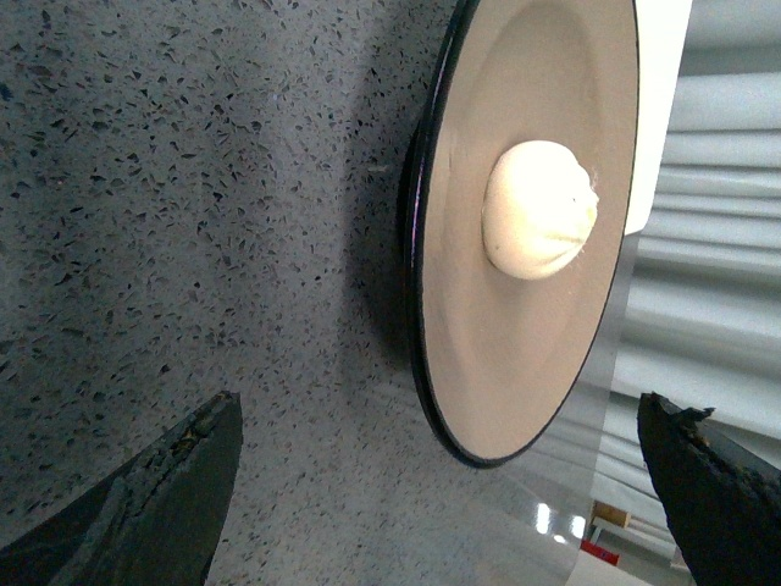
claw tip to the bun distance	4 in.
